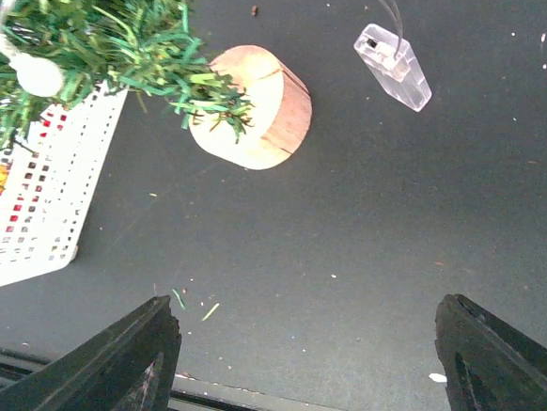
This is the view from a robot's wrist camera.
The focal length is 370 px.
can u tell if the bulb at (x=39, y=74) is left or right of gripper Left
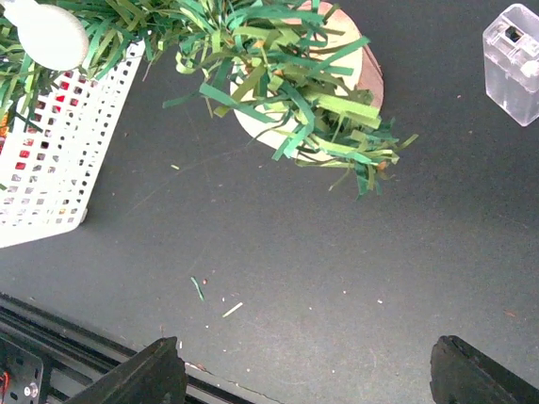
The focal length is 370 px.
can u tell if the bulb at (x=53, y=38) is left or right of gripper Left
